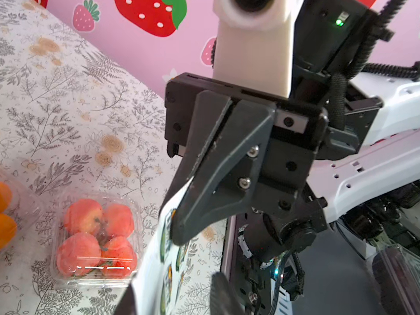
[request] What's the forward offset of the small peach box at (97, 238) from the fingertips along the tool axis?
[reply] Approximately 14.0 cm.
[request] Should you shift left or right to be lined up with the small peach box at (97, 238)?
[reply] The small peach box at (97, 238)? left.
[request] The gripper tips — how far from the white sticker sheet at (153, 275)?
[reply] Approximately 1.2 cm.
